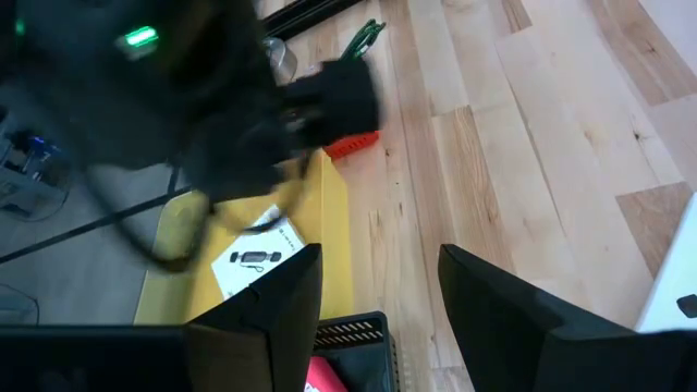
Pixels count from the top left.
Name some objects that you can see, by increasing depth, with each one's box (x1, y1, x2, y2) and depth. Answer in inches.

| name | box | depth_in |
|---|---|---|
| black plastic basket | [314, 311, 400, 392] | 12.8 |
| yellow box | [135, 151, 354, 324] | 15.3 |
| white paper card | [211, 205, 304, 299] | 16.5 |

